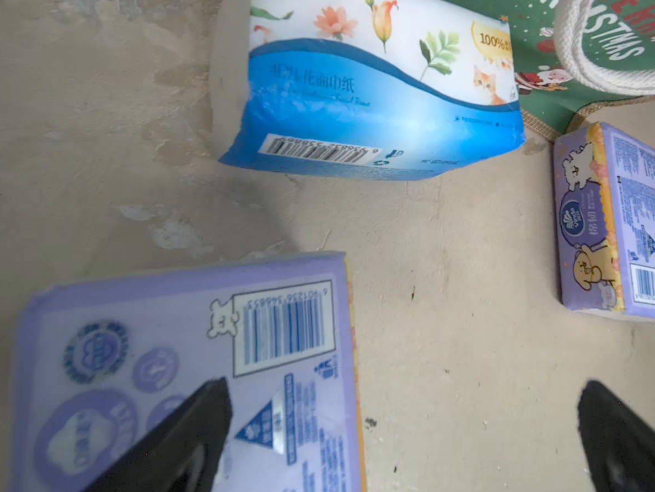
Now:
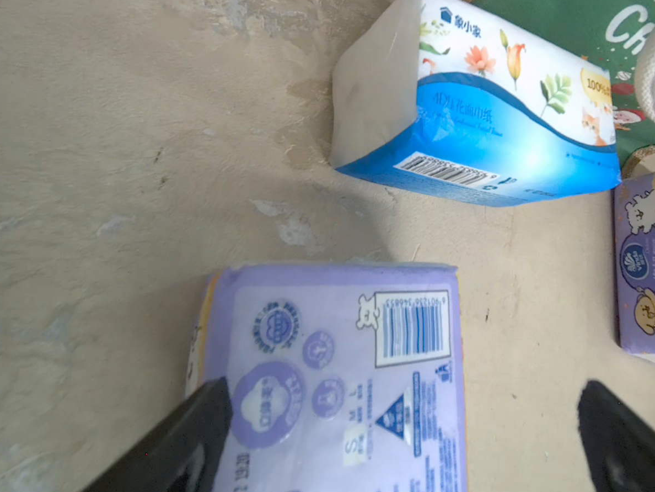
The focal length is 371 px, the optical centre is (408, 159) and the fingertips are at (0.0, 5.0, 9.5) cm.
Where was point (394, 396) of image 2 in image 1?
[259, 405]
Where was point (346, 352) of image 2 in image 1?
[194, 366]
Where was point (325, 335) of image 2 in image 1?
[164, 351]
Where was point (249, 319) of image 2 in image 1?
[58, 349]
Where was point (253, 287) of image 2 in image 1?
[65, 312]
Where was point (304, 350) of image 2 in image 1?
[135, 373]
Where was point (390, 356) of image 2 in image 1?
[253, 362]
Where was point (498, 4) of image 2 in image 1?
out of view
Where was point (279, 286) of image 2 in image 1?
[100, 306]
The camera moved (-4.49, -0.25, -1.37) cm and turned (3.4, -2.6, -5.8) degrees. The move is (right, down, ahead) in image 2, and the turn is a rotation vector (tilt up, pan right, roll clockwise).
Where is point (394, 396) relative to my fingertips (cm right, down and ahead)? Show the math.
Match in image 1: (259, 405)
Lens distortion: small
Corrected for the turn = (259, 405) rotated by (-3.4, 2.6, 5.8) degrees = (247, 417)
Shift in x = 247 - 394 = -147 px
Pixels from centre = 247 - 408 = -161 px
Depth = (focal length * move right - pixels from centre * move ahead) / shift = (371 * (-4.49) - (-161) * (-1.37)) / (-147) = (-1665.79 - 220.57) / (-147) = -1886.36 / (-147) = 12.8 cm
Right of the camera ~ -0.5 cm
Down from the camera ~ 7.6 cm
Offset = (right, down, depth) - fingertips = (-0.5, 7.6, 12.8) - (0.0, 5.0, 9.5) = (-0.5, 2.6, 3.3) cm
Between the fingers? no
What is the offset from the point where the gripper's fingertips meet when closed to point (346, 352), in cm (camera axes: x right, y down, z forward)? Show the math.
Match in image 1: (194, 366)
Lens distortion: small
Corrected for the turn = (194, 366) rotated by (-3.4, 2.6, 5.8) degrees = (188, 367)
Shift in x = 188 - 346 = -158 px
Pixels from centre = 188 - 408 = -220 px
Depth = (focal length * move right - pixels from centre * move ahead) / shift = (371 * (-4.49) - (-220) * (-1.37)) / (-158) = (-1665.79 - 301.4) / (-158) = -1967.19 / (-158) = 12.5 cm
Right of the camera ~ -2.1 cm
Down from the camera ~ 6.1 cm
Offset = (right, down, depth) - fingertips = (-2.1, 6.1, 12.5) - (0.0, 5.0, 9.5) = (-2.1, 1.1, 3.0) cm
Between the fingers? no
